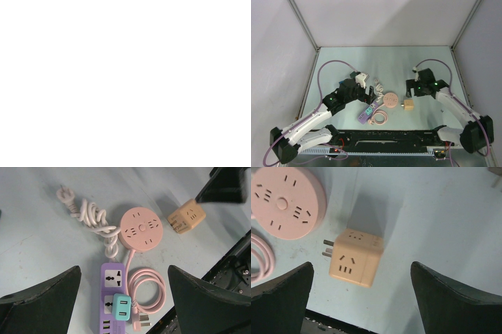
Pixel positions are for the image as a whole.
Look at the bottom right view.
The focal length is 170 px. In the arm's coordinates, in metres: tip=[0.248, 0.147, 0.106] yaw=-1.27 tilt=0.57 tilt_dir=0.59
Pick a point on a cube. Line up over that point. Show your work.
Cube: pixel (355, 257)
Going straight down, the gripper lands at: (370, 244)
Gap right in the image ≈ -0.016 m
Gap up in the image ≈ -0.014 m
Image right, in the arm's axes = (cos(yaw), sin(yaw)) = (cos(-1.27), sin(-1.27)) = (0.296, -0.955)
Image up, in the arm's axes = (-sin(yaw), cos(yaw)) = (0.955, 0.296)
Move = gap right × image right + gap up × image up = -0.016 × (0.296, -0.955) + (-0.014) × (0.955, 0.296) = (-0.018, 0.011) m
Target = tip + move = (0.248, 0.147) + (-0.018, 0.011) = (0.230, 0.158) m
Distance to move = √((-0.018)² + 0.011²) = 0.021 m
Lined up to begin with (within 0.02 m)? 0.021 ≥ 0.02, so no
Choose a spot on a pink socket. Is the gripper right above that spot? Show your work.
Pink socket: pixel (287, 205)
Going straight down, the gripper lands at: (370, 244)
Gap right in the image ≈ -0.112 m
Gap up in the image ≈ 0.042 m
Image right, in the arm's axes = (cos(yaw), sin(yaw)) = (cos(-1.27), sin(-1.27)) = (0.296, -0.955)
Image up, in the arm's axes = (-sin(yaw), cos(yaw)) = (0.955, 0.296)
Move = gap right × image right + gap up × image up = -0.112 × (0.296, -0.955) + 0.042 × (0.955, 0.296) = (0.007, 0.119) m
Target = tip + move = (0.248, 0.147) + (0.007, 0.119) = (0.255, 0.266) m
Distance to move = √(0.007² + 0.119²) = 0.119 m
Lined up (within 0.02 m)? 0.119 ≥ 0.02, so no
